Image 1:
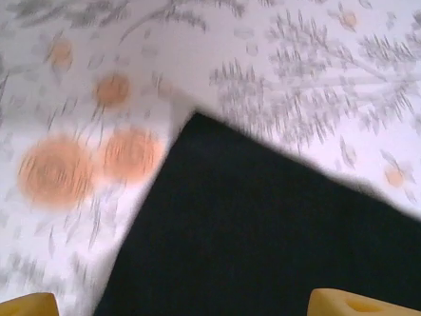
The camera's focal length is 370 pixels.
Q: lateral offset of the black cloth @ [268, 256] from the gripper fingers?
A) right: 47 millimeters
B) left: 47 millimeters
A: A) right: 47 millimeters
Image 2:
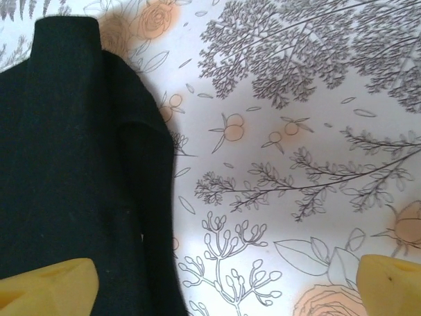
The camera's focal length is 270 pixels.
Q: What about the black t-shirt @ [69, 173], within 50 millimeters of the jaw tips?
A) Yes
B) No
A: B) No
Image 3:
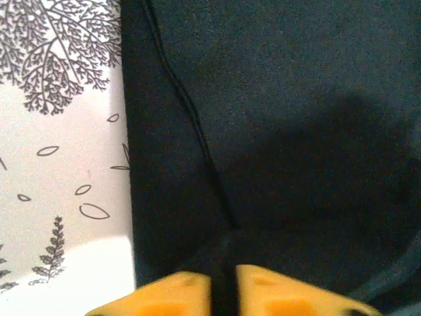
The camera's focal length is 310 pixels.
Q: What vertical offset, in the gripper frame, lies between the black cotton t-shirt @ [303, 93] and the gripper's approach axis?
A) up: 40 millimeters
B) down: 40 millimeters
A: A) up: 40 millimeters
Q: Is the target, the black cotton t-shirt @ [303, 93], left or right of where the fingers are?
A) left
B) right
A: B) right
